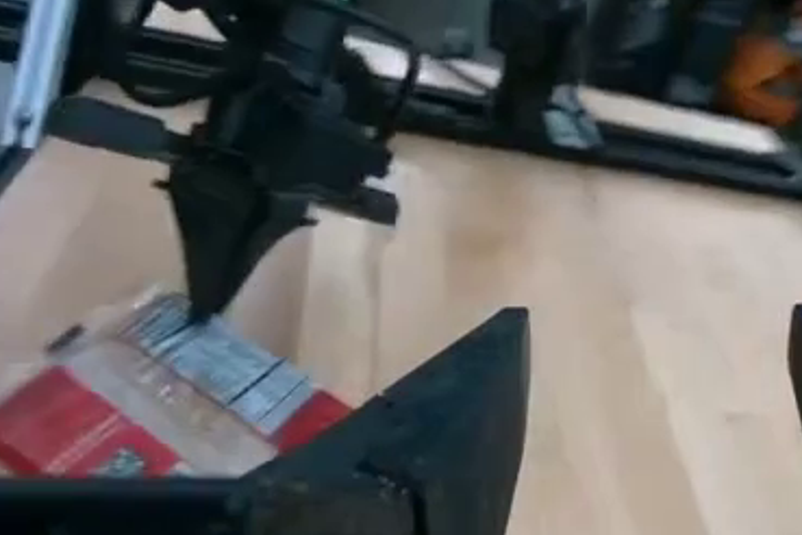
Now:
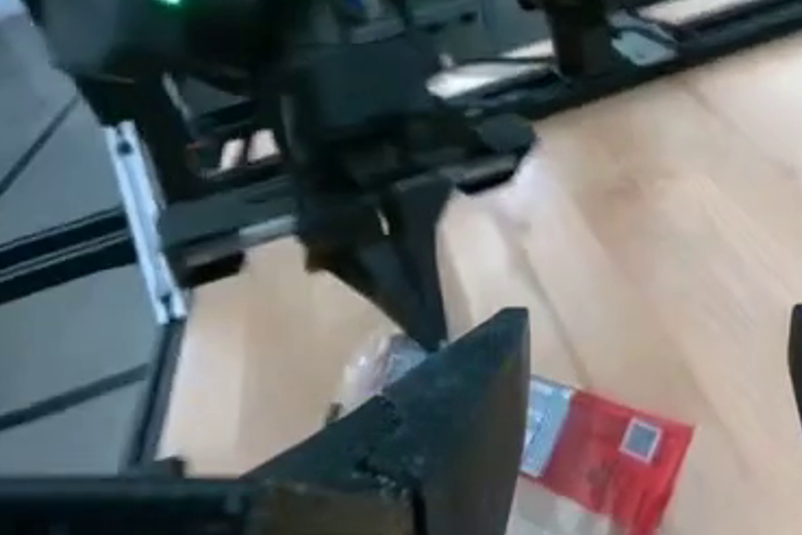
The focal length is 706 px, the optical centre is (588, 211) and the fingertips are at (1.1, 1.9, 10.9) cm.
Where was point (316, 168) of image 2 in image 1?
[227, 150]
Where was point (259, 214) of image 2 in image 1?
[151, 137]
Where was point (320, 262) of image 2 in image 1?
[171, 190]
